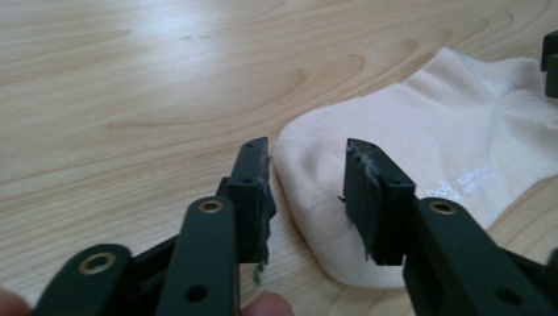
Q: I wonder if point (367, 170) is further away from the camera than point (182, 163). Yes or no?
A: No.
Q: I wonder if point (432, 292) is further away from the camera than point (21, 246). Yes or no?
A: No.
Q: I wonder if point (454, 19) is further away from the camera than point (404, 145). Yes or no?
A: Yes.
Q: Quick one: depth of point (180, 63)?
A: Point (180, 63) is at a depth of 14.3 cm.
